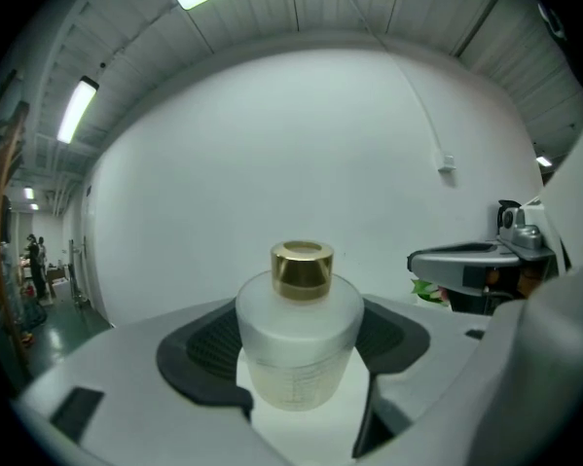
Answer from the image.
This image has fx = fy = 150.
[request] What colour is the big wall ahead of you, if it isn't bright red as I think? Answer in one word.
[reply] White
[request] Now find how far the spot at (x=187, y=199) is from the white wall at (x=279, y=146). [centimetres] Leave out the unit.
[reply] 52.7
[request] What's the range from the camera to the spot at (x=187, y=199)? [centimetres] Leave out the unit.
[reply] 65.3
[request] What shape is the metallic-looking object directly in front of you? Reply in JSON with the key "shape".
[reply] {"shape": "cylinder"}
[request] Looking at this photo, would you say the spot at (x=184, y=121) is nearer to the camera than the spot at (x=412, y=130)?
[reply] Nope
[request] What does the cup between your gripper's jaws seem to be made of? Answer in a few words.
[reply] Translucent plastic
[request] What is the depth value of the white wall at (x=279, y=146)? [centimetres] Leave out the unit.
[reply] 57.0
